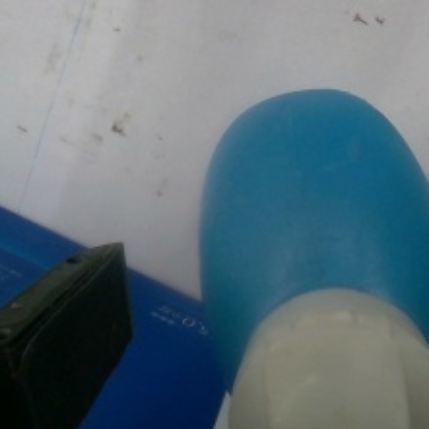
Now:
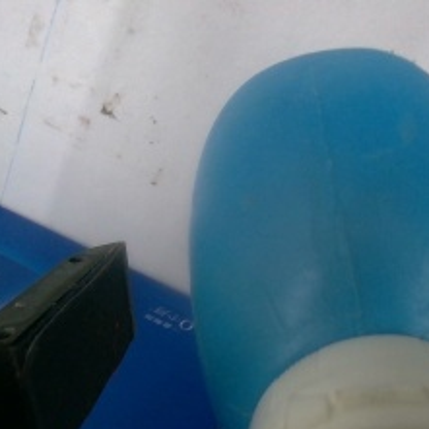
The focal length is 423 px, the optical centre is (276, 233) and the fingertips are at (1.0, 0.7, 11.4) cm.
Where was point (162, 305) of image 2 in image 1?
[165, 304]
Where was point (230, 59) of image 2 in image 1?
[228, 83]
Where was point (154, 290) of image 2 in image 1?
[156, 291]
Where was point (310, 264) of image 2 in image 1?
[285, 244]
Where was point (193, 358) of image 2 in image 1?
[196, 351]
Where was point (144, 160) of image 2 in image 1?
[150, 172]
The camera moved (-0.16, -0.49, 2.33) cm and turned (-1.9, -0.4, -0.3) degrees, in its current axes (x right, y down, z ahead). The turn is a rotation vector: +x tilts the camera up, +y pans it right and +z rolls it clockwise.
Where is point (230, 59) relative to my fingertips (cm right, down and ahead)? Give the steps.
In image 1: (228, 83)
Lens distortion: small
With the camera's turn undone = (228, 83) rotated by (1.9, 0.4, 0.3) degrees = (231, 67)
Parallax in y = 67 - 59 = 8 px, too small to triangulate
Estimated depth ~ 21.4 cm
Right of the camera = (x - centre x) * depth / focal length = (230 - 276) * 21.4 / 423 = -2.3 cm
Down from the camera = (y - centre y) * depth / focal length = (59 - 233) * 21.4 / 423 = -8.8 cm
From the fingertips = (right, down, depth) - fingertips = (-2.3, -8.8, 21.4) - (1.0, 0.7, 11.4) = (-3.3, -9.5, 10.0) cm
Between the fingers? no
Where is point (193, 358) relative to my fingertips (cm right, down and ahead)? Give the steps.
In image 1: (196, 351)
Lens distortion: small
With the camera's turn undone = (196, 351) rotated by (1.9, 0.4, 0.3) degrees = (199, 335)
Parallax in y = 335 - 358 = -23 px
Pixels from centre = 335 - 233 = 102 px
Depth = (focal length * move down - pixels from centre * move ahead) / parallax = (423 * (-0.49) - 102 * 2.33) / (-23) = (-207.27 - 237.66) / (-23) = -444.93 / (-23) = 19.3 cm
Right of the camera = (x - centre x) * depth / focal length = (193 - 276) * 19.3 / 423 = -3.8 cm
Down from the camera = (y - centre y) * depth / focal length = (358 - 233) * 19.3 / 423 = 5.7 cm
From the fingertips = (right, down, depth) - fingertips = (-3.8, 5.7, 19.3) - (1.0, 0.7, 11.4) = (-4.8, 5.0, 7.9) cm
Between the fingers? no
